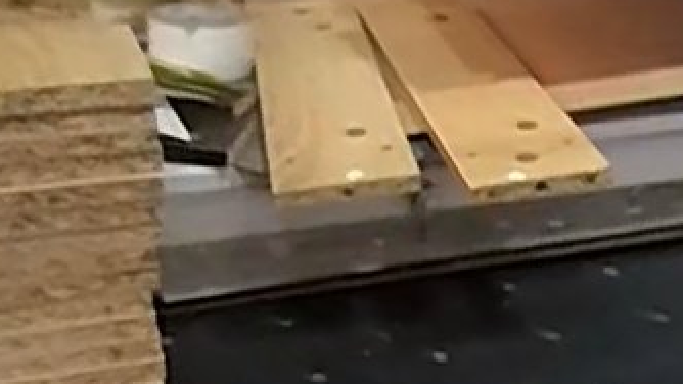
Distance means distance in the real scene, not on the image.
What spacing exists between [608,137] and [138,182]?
399mm

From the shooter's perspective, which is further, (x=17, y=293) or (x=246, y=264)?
(x=246, y=264)

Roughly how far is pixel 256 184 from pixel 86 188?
0.768 ft

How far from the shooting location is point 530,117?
81.1 cm

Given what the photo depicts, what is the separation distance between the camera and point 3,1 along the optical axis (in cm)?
61.8

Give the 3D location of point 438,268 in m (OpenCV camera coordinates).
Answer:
(0.067, 0.053, 0.878)

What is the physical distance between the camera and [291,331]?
0.852m

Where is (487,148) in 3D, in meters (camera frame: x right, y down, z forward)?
(0.091, -0.028, 0.787)

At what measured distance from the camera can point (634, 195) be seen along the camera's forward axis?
0.899 meters

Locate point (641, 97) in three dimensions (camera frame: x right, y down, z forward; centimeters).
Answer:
(20.8, -6.6, 87.0)

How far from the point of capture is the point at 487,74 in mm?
893

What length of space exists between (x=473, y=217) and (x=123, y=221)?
0.339 m

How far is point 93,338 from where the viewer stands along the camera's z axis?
0.615 m

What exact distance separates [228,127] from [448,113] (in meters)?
0.146

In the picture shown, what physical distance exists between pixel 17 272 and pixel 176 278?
0.748ft

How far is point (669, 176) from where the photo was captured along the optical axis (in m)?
0.899

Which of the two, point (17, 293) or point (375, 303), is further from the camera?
point (375, 303)

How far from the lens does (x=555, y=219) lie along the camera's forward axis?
887 mm

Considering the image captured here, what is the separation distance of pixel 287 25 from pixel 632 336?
356 millimetres

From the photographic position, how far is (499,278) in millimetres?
888
